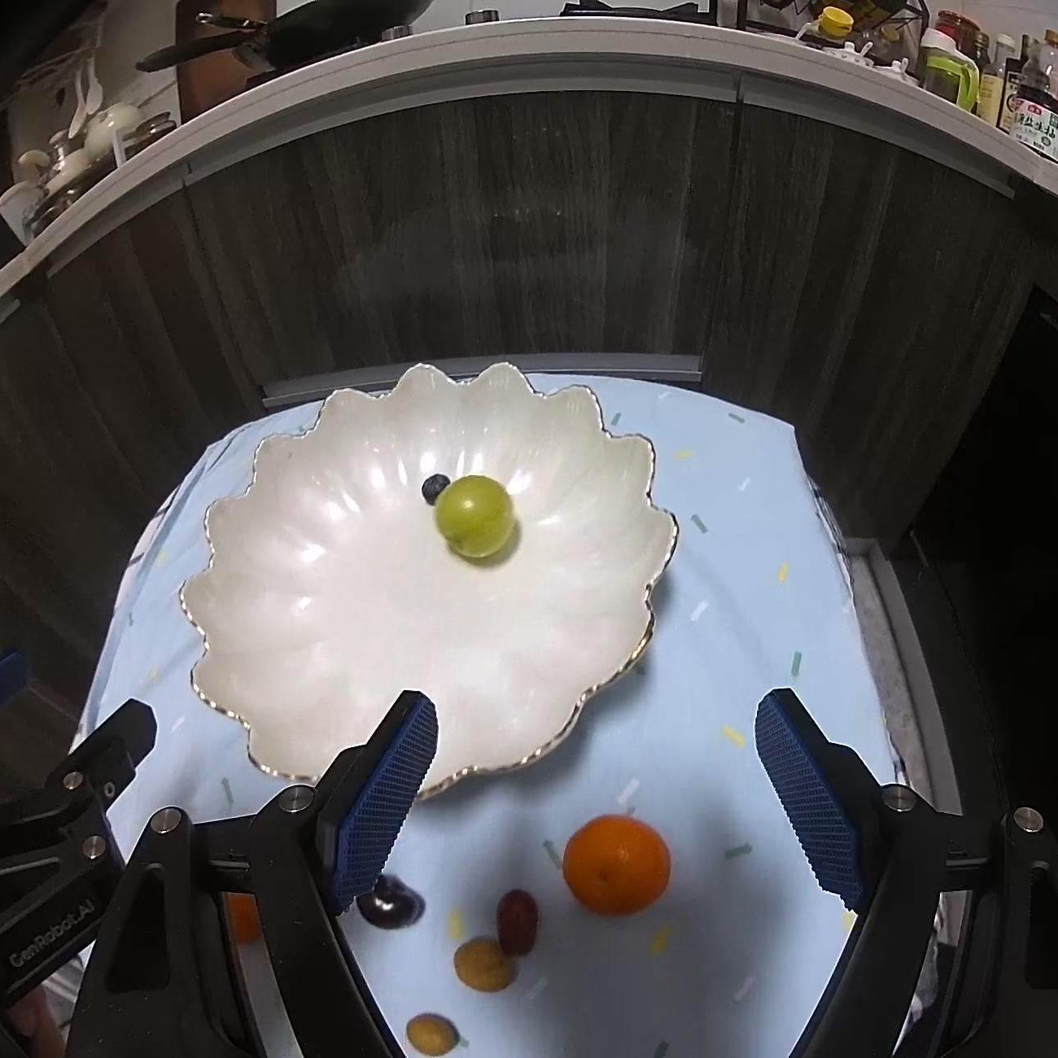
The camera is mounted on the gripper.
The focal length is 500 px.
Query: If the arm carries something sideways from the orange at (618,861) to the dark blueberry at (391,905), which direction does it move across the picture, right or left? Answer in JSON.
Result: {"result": "left"}
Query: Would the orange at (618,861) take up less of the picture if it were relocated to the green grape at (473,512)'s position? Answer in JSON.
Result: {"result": "yes"}
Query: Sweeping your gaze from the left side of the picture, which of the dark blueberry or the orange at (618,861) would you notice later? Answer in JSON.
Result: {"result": "the orange"}
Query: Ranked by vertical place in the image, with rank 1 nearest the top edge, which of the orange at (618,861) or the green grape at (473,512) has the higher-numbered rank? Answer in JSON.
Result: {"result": "the orange"}
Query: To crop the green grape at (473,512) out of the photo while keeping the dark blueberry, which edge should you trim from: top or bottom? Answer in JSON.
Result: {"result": "top"}
